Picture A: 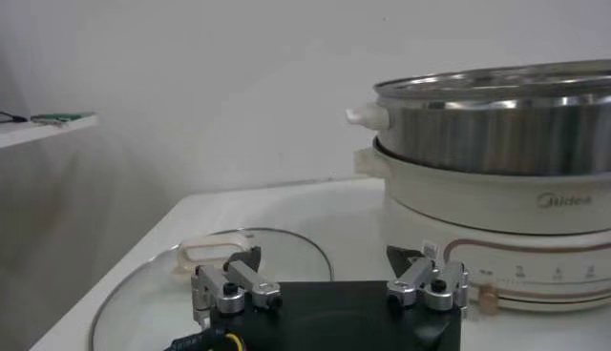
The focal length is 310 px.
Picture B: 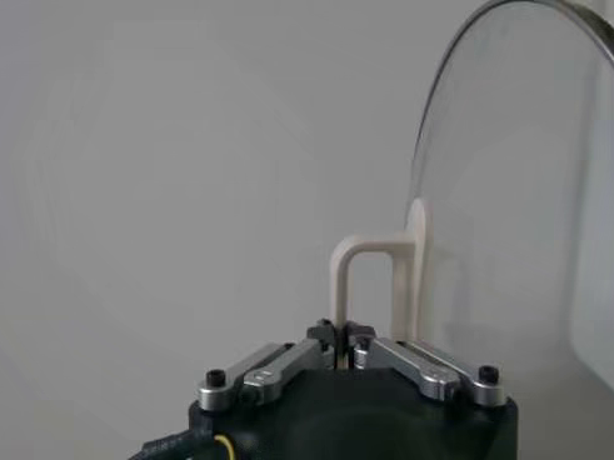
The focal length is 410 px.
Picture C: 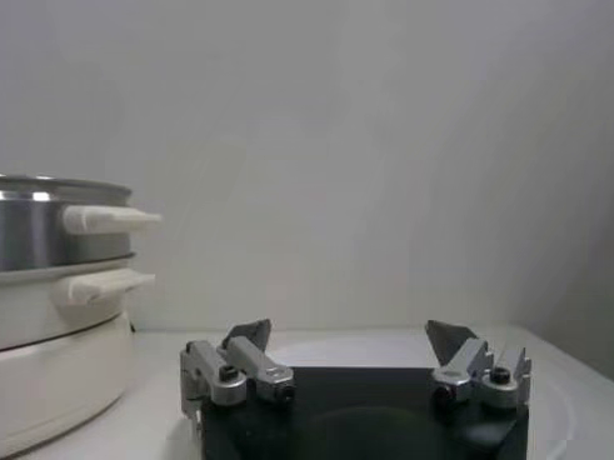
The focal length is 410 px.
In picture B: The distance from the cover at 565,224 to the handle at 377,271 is 25.0cm.
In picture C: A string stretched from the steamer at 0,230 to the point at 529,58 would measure 77.5cm.
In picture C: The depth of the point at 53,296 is 35.1cm.
